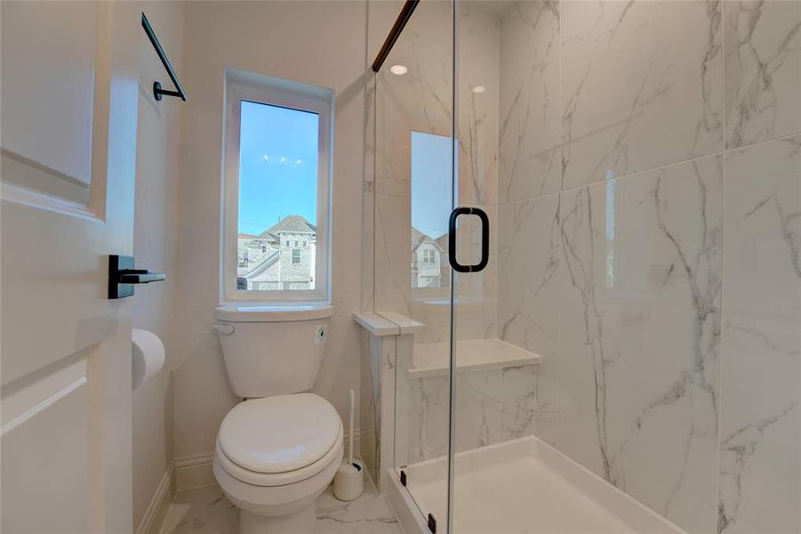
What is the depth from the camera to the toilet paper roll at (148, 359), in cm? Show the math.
Opposite edges: (134, 328), (136, 389)
Actual size parallel to the image plane ≈ 13.1 cm
Apparent size = √((136 − 134)² + (389 − 328)²) = 61 px
Focal length ≈ 320 px
Depth = focal length × actual size / apparent size = 320 × 13.1 / 61 = 68.7 cm
